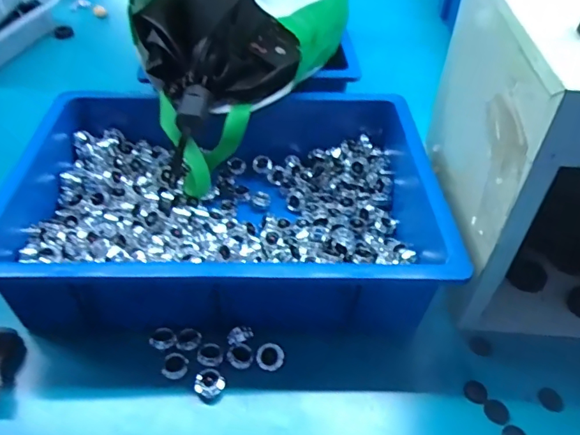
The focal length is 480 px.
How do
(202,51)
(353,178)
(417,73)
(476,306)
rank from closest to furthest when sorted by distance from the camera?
(476,306) → (202,51) → (353,178) → (417,73)

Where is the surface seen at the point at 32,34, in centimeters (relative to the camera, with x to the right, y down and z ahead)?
(-51.6, -36.7, 94.7)

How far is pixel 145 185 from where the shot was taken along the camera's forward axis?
1.980ft

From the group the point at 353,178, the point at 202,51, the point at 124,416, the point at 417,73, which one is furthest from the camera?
the point at 417,73

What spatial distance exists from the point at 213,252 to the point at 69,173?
212 millimetres

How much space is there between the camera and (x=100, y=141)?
631 mm

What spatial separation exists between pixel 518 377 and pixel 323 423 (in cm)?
20.4

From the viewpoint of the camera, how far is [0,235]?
0.45 meters

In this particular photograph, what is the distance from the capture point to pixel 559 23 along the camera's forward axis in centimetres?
39.2

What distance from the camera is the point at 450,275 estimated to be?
16.83 inches

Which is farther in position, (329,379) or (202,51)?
(202,51)

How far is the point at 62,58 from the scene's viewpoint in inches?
43.50

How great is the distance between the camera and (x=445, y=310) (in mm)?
511

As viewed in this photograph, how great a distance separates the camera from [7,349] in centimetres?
44.8

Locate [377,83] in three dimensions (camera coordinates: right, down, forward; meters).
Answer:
(0.123, -0.189, 0.685)

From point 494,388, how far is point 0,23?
96.9 centimetres

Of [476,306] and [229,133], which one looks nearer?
[476,306]

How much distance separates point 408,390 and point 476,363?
0.07 meters

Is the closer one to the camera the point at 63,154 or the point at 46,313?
the point at 46,313

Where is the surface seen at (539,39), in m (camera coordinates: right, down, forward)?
(0.190, -0.135, 0.375)

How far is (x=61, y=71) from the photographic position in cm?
112.7

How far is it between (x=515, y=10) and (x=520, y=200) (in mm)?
160

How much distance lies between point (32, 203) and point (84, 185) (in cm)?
6.7
